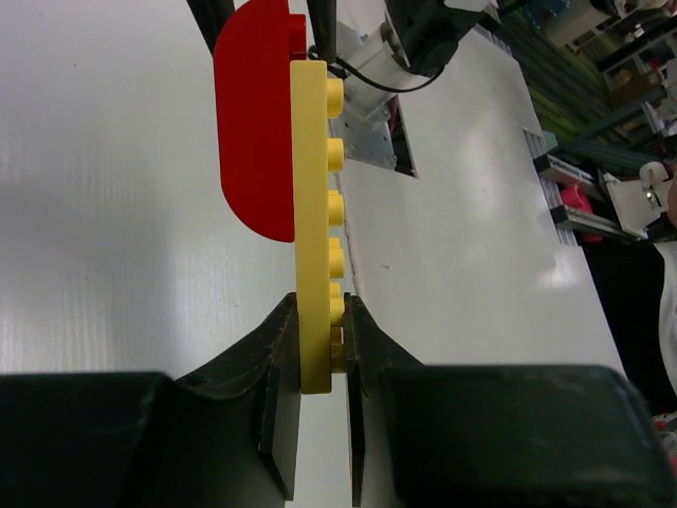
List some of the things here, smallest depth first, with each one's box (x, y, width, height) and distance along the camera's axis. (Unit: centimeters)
1. red plastic object: [214, 0, 92, 242], 10.6 cm
2. red plastic object: [561, 185, 41, 58], 84.2 cm

